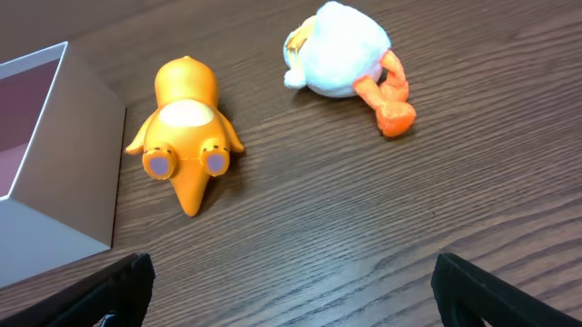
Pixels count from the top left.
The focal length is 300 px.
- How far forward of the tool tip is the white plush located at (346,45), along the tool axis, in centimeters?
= 18.7
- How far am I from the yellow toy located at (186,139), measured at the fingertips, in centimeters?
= 15.6
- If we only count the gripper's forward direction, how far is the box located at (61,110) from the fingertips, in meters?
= 0.172
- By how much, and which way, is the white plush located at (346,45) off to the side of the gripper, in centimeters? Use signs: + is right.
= +4.7
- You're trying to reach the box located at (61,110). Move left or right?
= left
